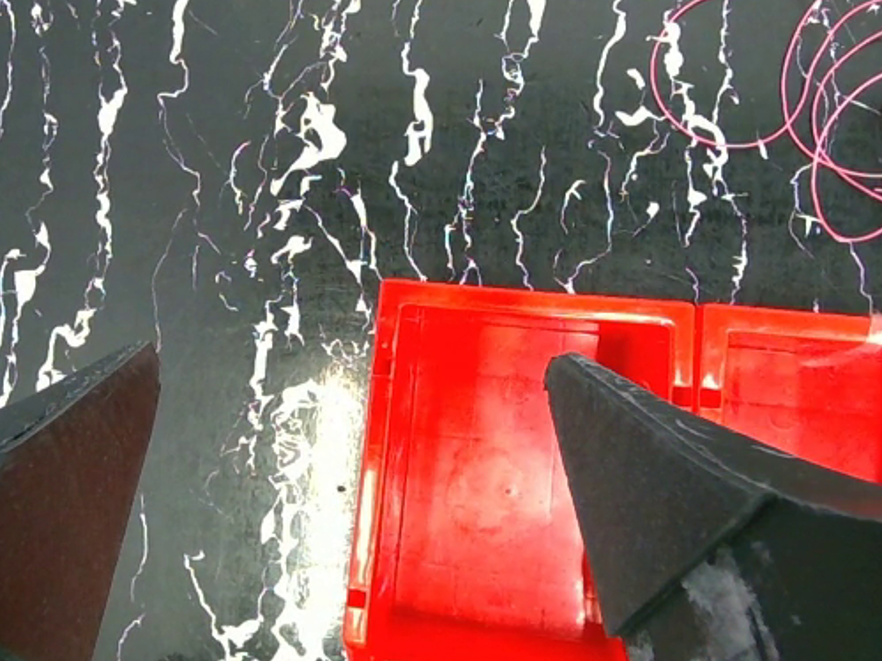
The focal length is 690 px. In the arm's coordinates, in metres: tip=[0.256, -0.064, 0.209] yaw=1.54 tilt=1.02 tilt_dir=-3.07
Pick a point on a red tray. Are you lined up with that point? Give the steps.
Red tray: pixel (472, 598)
Spot straight below the gripper: (411, 372)
Error right in the image ≈ 0.023 m
Error up in the image ≈ -0.106 m
Image right, in the arm's axes = (cos(yaw), sin(yaw)) = (cos(1.54), sin(1.54)) = (0.031, 1.000)
Image up, in the arm's axes = (-sin(yaw), cos(yaw)) = (-1.000, 0.031)
Move = error right × image right + error up × image up = 0.023 × (0.031, 1.000) + (-0.106) × (-1.000, 0.031) = (0.107, 0.020) m
Target = tip + move = (0.256, -0.064) + (0.107, 0.020) = (0.363, -0.044) m
Length of the move = √(0.107² + 0.020²) = 0.109 m
Lined up (within 0.02 m)? 0.109 ≥ 0.02, so no
